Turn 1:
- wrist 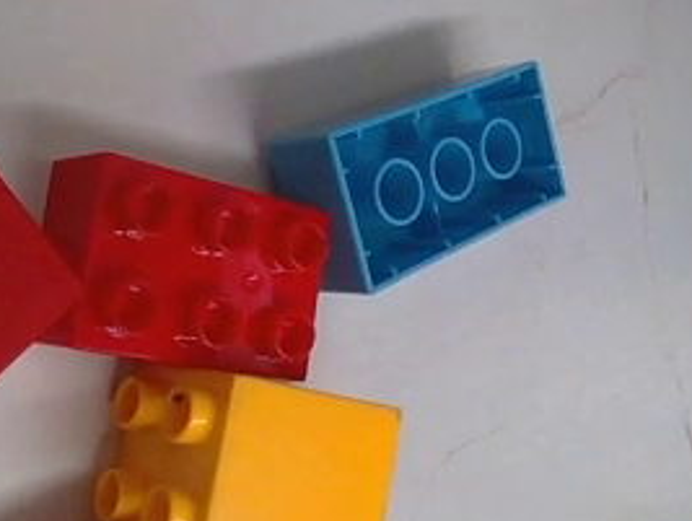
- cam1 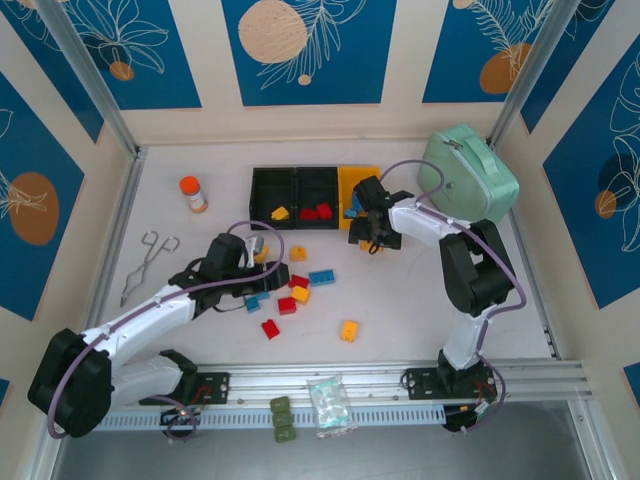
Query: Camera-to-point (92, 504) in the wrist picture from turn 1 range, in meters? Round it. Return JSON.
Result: {"value_m": 0.18}
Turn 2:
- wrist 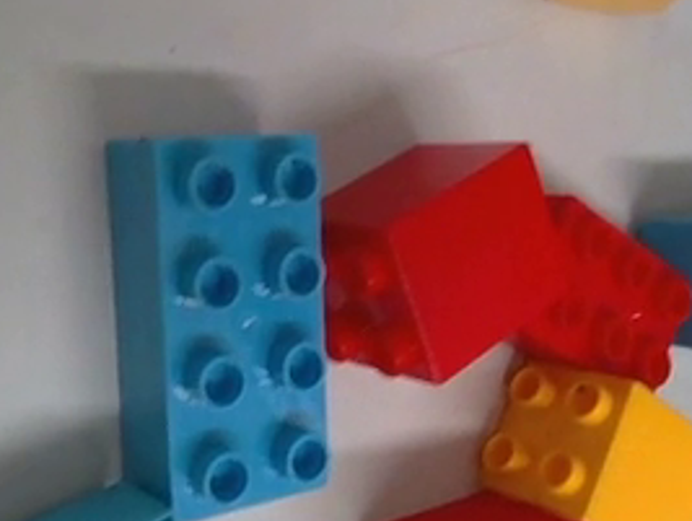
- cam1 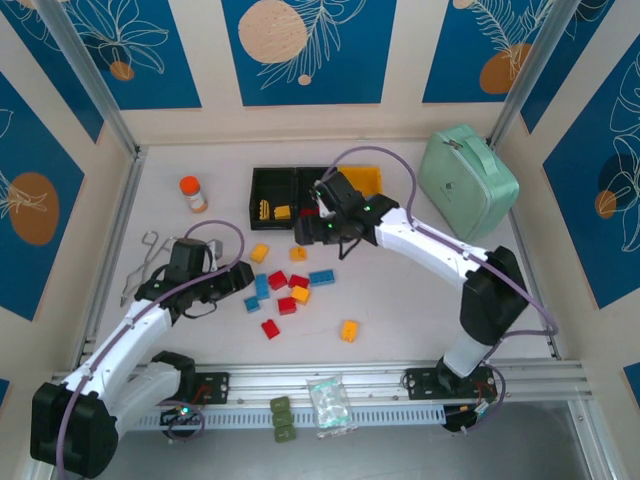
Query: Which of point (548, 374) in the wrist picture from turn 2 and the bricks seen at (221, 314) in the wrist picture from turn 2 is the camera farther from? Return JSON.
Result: {"value": "point (548, 374) in the wrist picture from turn 2"}
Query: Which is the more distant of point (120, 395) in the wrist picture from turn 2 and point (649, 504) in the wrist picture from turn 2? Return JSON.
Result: {"value": "point (649, 504) in the wrist picture from turn 2"}
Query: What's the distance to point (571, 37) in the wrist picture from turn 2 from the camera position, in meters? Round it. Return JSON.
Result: {"value_m": 0.24}
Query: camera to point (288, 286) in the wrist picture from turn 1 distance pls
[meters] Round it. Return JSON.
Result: {"value_m": 0.18}
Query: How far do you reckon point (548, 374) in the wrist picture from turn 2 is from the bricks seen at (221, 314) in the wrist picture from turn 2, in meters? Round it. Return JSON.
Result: {"value_m": 0.09}
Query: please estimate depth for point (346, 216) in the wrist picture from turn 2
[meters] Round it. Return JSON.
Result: {"value_m": 0.19}
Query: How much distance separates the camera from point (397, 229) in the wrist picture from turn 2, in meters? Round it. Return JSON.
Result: {"value_m": 0.17}
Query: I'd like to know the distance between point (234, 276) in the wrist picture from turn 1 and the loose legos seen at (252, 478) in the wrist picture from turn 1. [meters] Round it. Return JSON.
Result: {"value_m": 0.03}
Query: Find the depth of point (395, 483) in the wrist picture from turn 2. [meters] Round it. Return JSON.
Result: {"value_m": 0.22}
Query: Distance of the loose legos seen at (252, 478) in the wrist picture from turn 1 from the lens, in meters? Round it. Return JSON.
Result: {"value_m": 0.16}
